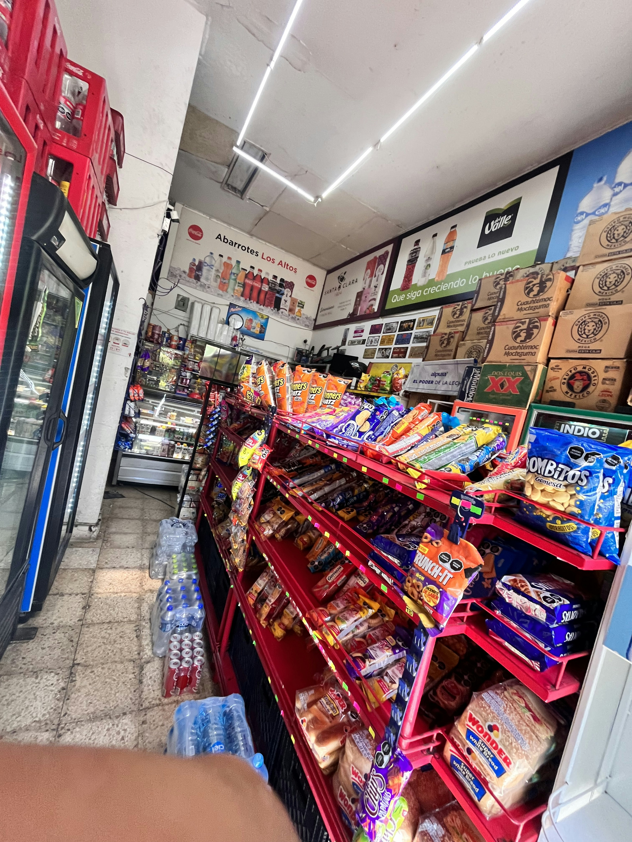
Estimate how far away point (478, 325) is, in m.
2.932
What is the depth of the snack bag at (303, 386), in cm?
228.1
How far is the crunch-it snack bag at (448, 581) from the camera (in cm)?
89.5
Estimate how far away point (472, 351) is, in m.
2.943
